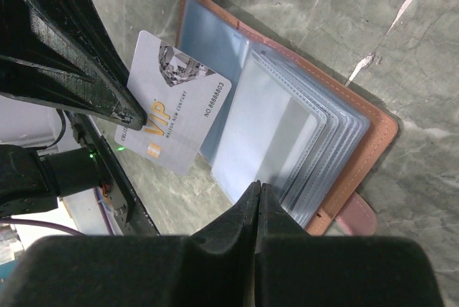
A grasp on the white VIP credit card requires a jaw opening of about 0.053m.
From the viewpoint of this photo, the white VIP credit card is 0.159m away.
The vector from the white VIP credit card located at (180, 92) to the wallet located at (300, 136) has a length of 0.077m.
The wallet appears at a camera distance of 0.128m.
